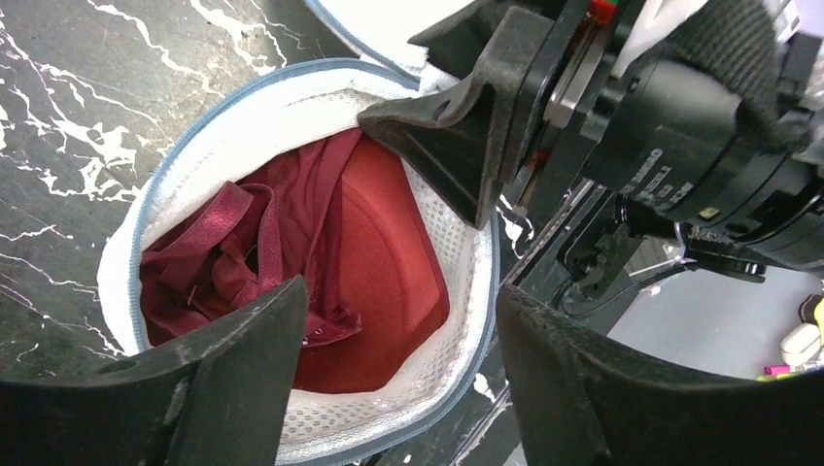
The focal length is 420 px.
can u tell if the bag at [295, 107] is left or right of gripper left
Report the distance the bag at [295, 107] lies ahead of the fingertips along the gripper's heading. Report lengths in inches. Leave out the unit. 3.0
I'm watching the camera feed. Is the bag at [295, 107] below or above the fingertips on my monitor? above
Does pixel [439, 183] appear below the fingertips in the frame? no
